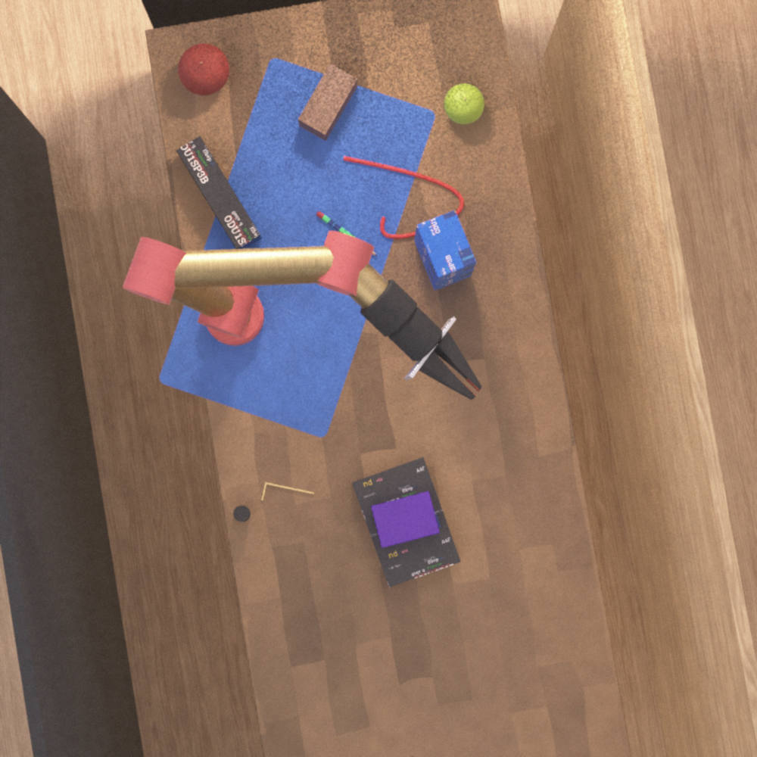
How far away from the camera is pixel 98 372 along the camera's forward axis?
13.365 feet

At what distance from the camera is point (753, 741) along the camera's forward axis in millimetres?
2992

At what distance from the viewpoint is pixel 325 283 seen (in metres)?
3.059

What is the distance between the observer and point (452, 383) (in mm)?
3122

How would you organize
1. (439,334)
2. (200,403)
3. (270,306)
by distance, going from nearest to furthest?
(439,334), (270,306), (200,403)

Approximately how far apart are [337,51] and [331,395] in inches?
22.41

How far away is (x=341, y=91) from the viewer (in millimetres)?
3293

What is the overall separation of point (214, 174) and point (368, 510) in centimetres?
59.8

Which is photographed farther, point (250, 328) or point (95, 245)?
point (95, 245)

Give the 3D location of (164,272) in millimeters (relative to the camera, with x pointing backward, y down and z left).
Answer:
(-2967, -155, 312)

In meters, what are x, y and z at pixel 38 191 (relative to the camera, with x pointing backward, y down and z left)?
(-3.878, -0.357, 0.647)

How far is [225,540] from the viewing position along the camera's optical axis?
405.0 cm

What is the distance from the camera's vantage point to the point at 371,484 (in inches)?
128.95

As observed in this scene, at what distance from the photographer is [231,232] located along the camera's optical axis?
10.786 ft

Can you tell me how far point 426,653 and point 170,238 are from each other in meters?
1.197

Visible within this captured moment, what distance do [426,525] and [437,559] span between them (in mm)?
62

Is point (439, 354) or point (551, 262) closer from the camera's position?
point (439, 354)
